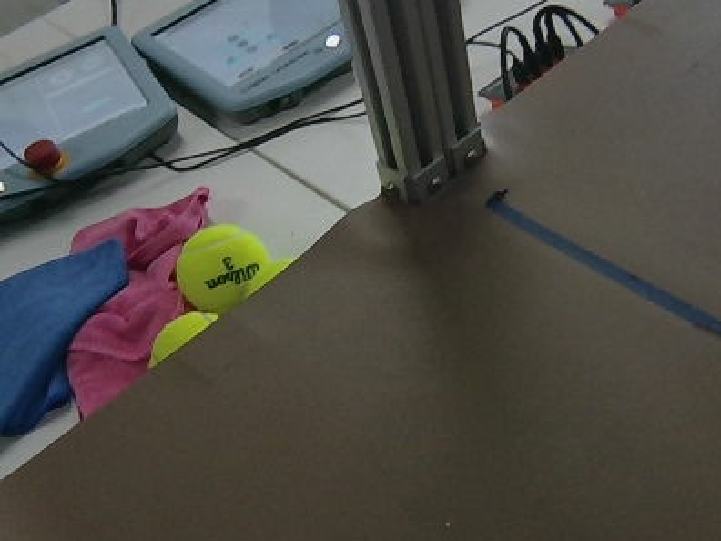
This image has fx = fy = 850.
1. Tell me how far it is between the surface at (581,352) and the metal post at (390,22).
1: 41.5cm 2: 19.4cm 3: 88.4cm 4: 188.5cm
2
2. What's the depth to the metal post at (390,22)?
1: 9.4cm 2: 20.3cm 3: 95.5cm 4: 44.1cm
4
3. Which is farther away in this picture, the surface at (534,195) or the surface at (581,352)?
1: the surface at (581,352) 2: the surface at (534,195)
2
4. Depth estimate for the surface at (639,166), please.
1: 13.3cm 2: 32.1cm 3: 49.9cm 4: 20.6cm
3
